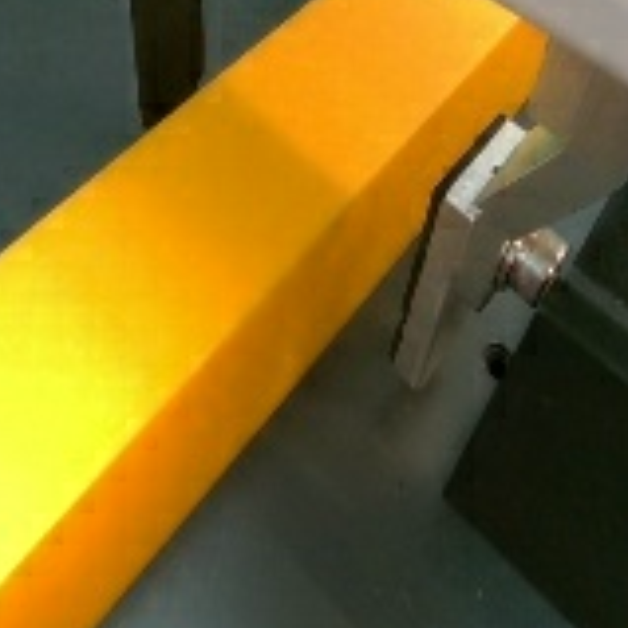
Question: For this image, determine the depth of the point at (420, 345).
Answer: ~13.2 centimetres

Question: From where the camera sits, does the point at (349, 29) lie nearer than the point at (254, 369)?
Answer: no

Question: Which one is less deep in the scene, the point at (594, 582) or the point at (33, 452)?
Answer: the point at (33, 452)

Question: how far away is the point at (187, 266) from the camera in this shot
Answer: ~10.4 centimetres

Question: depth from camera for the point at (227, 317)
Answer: ~10.1 centimetres

